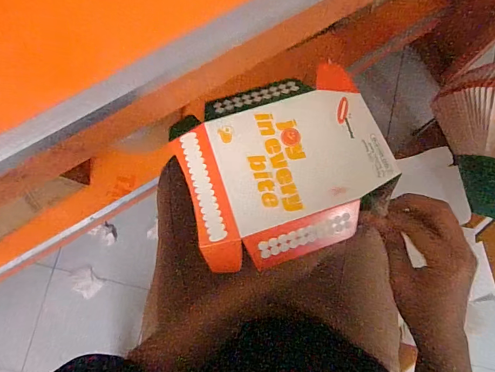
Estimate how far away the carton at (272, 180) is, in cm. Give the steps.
Opposite edges: (191, 202), (382, 135)
Physical span ≈ 18.1 cm
Span in the image = √((382 - 191)² + (202 - 135)²) = 202 px
Focal length ≈ 360 px
Distance from the camera = focal length · physical span / span in the image = 360 · 18.1 / 202 = 32.3 cm
